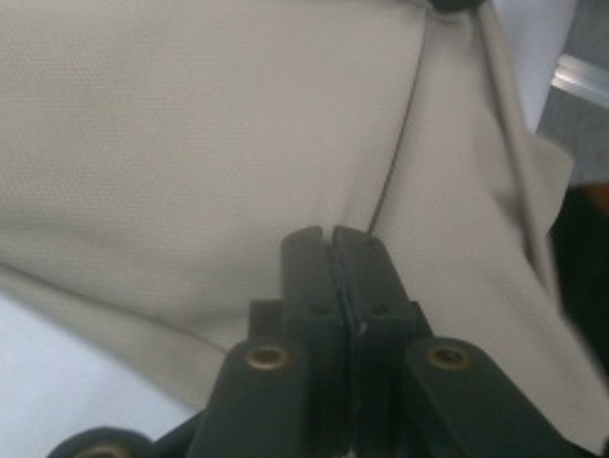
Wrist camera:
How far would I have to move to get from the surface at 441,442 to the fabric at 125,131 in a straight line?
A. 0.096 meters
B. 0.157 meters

A

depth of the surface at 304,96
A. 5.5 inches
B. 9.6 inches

A

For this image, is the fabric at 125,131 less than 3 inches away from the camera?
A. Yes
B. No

B

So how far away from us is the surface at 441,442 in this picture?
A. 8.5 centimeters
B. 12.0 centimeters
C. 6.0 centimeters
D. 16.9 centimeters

C

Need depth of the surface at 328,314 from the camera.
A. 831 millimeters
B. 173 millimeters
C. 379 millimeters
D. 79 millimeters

D

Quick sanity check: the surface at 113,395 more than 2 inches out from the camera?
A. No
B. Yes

B

